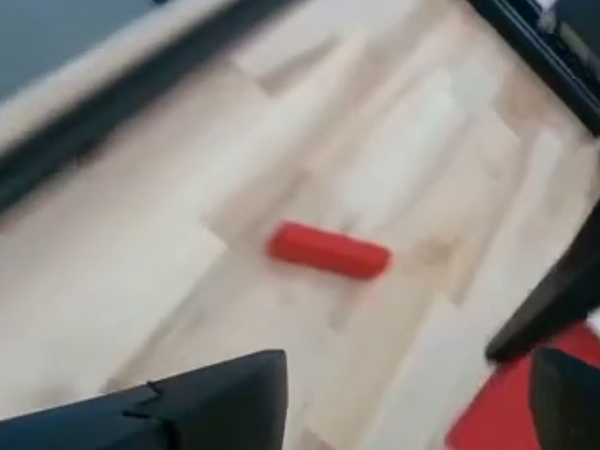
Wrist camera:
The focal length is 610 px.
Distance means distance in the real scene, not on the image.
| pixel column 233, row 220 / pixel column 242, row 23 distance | 0.156m |
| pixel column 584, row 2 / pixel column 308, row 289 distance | 0.256m |
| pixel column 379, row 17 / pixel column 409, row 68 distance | 0.053m |
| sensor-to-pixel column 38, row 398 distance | 0.286m |
